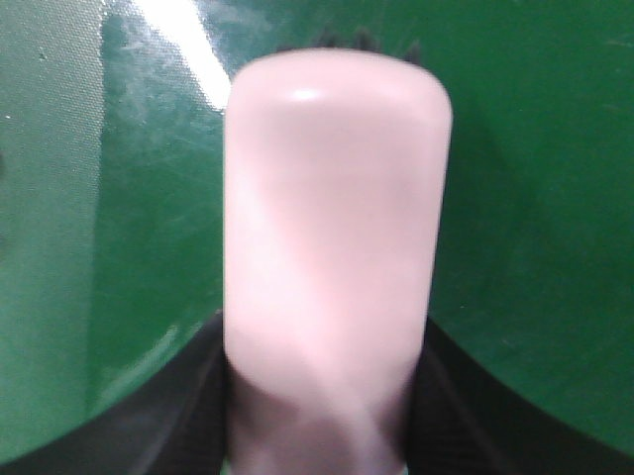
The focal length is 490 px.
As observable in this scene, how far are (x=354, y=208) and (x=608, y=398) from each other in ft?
0.65

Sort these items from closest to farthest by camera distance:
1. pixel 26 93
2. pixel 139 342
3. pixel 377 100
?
pixel 377 100, pixel 26 93, pixel 139 342

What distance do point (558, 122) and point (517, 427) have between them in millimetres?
150

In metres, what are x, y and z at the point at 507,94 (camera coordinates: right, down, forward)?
(0.073, -0.048, 0.188)

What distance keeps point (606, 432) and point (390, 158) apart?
0.21 meters

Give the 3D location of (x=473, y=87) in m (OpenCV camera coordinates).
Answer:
(0.060, -0.051, 0.189)

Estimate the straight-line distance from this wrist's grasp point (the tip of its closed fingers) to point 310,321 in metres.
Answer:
0.03

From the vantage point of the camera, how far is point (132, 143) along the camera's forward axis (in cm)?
20.3

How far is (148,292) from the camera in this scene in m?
0.22

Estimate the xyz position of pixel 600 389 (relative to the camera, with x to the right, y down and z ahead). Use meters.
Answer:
(0.126, 0.075, 0.218)

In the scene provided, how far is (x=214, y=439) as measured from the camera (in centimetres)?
10.2

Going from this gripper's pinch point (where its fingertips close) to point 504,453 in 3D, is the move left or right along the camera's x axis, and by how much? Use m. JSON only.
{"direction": "right", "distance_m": 0.025}

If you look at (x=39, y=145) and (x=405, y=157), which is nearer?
(x=405, y=157)

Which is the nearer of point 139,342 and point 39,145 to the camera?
point 39,145

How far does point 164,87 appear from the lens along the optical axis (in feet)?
0.64

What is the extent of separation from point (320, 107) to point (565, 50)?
0.14 metres

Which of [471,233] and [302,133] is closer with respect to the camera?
[302,133]

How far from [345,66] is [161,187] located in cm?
14.2

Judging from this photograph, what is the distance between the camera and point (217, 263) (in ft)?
0.71

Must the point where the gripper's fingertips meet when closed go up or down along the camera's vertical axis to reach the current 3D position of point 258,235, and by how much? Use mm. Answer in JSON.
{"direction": "up", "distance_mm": 27}

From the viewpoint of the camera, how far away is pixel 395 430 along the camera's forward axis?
4.16 inches

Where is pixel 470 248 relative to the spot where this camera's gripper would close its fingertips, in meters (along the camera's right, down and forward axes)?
(0.064, -0.018, 0.085)

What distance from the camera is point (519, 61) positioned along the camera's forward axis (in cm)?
18.5

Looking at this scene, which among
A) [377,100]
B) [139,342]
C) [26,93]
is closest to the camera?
[377,100]

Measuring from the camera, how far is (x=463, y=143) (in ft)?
0.64

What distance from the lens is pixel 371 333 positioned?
0.10 m

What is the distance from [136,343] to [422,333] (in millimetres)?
168
